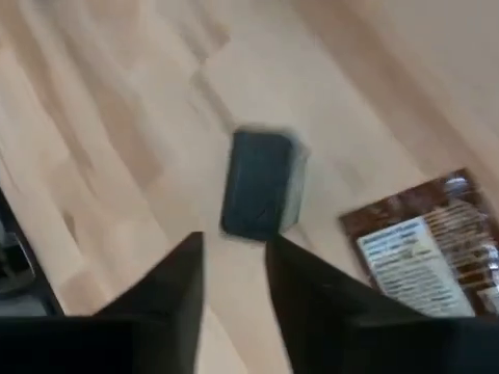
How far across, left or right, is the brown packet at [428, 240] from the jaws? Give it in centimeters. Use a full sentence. Lining my fingers up with the brown packet at [428, 240] takes a sideways move of 13.1 centimetres right.
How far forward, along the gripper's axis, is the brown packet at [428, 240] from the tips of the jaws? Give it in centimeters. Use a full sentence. The brown packet at [428, 240] lies ahead of the gripper tips, along the gripper axis, by 9.1 centimetres.
